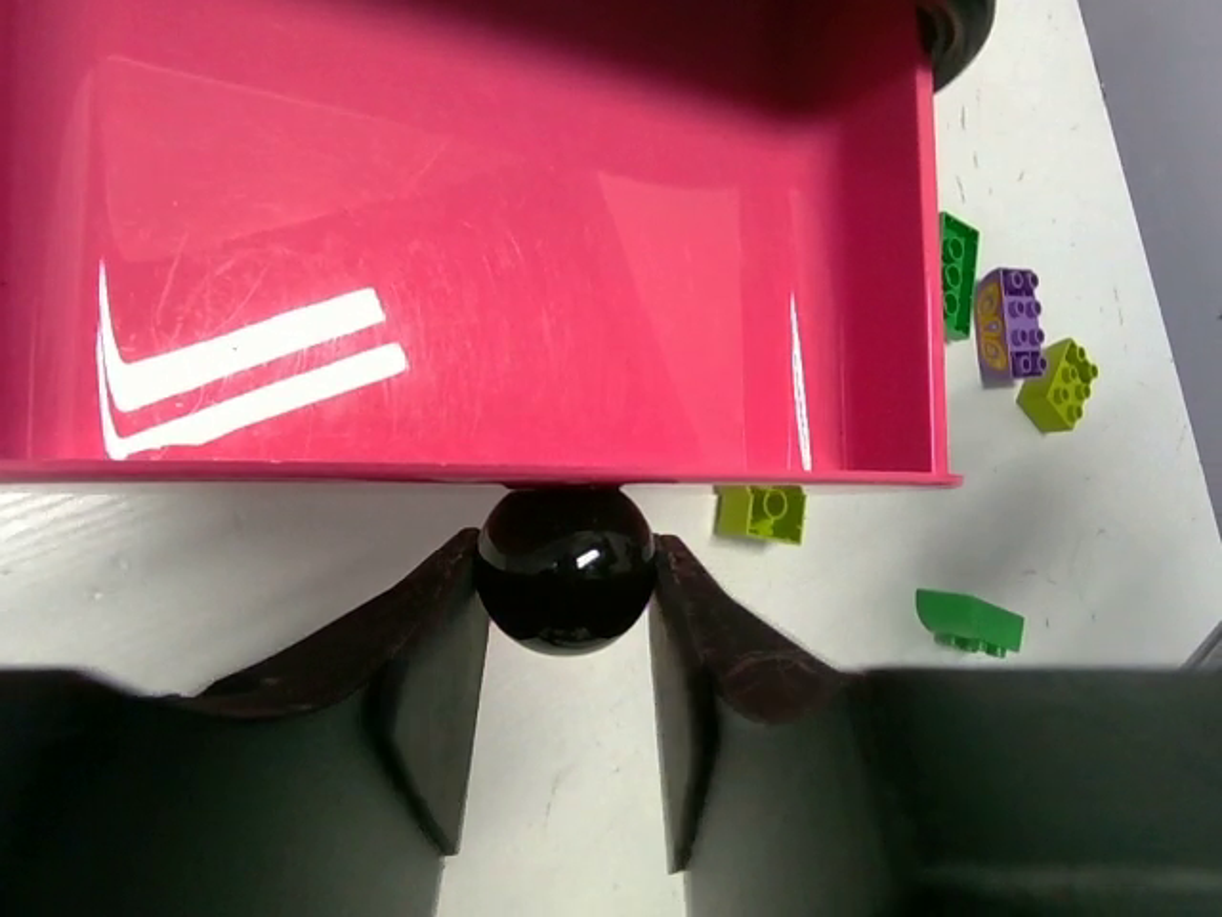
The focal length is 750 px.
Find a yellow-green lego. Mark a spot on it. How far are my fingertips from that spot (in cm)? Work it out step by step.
Where the fingertips would meet: pixel (569, 550), depth ≈ 14.9 cm
Yellow-green lego: pixel (1054, 400), depth ≈ 43.7 cm
Forward = object depth - fingertip depth = 43.7 - 14.9 = 28.8 cm
Right of the fingertips ≈ 27.5 cm
Down from the fingertips ≈ -5.5 cm
Distance = √(forward² + right² + down²) = √(28.8² + 27.5² + (-5.5)²) = 40.2 cm
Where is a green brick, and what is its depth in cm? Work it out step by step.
Position in the image: (961, 239)
Edges: (959, 220), (959, 339)
Apparent size = 339 - 220 = 119 px
True size ≈ 6.7 cm
Depth = focal length · true size / apparent size = 750 · 6.7 / 119 = 42.2 cm
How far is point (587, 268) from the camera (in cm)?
16.6
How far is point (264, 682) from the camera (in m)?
0.07
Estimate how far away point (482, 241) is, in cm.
15.6
